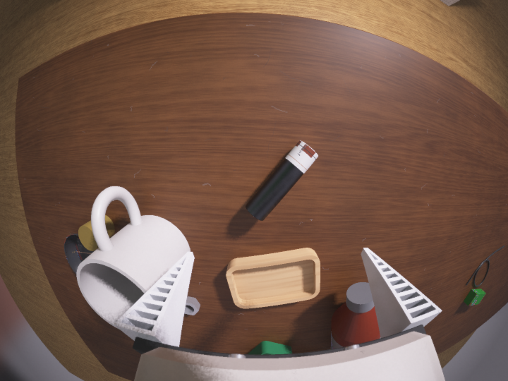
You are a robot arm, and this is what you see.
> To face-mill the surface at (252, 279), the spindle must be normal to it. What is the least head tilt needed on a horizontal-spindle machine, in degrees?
90
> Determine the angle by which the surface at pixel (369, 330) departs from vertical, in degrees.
58
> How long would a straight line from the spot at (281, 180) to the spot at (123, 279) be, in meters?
0.17
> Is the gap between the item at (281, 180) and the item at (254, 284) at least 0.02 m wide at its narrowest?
Yes.
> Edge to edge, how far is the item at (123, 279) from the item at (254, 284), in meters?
0.04
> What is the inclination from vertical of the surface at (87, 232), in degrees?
89
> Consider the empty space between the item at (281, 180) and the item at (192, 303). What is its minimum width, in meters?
0.12
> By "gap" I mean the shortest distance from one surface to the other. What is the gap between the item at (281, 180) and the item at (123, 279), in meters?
0.06
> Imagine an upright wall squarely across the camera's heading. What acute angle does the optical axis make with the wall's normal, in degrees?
75
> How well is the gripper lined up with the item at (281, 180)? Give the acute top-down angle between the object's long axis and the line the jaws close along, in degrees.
50
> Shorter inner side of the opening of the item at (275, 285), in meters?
0.05
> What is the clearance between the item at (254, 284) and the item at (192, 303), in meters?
0.04
